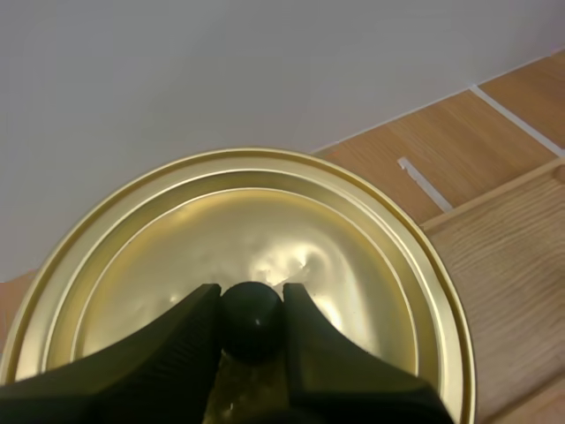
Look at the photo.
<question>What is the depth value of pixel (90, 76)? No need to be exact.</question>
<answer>9 in</answer>
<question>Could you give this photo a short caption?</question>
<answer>A gripper reaches over a shiny gold lid with a dark knob, beside a wooden surface.</answer>
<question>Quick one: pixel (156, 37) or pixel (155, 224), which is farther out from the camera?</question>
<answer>pixel (156, 37)</answer>
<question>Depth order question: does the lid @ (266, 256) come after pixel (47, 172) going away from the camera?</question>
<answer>no</answer>
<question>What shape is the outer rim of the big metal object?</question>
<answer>Round, like a circle</answer>
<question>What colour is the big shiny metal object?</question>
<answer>It is gold.</answer>
